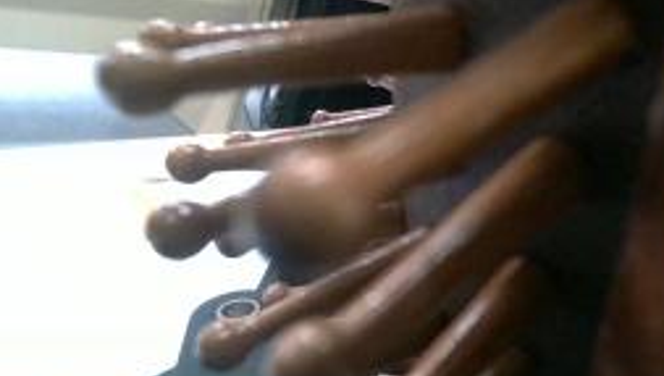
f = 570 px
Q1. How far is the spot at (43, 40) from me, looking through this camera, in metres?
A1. 1.505 metres

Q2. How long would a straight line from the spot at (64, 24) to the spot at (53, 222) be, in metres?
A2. 1.281 metres

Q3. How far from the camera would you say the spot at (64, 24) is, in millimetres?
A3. 1516 millimetres

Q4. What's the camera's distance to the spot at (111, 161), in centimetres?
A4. 49.2 centimetres

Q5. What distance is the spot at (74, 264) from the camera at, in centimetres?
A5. 36.8 centimetres

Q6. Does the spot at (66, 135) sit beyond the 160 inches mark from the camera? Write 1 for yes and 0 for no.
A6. 0

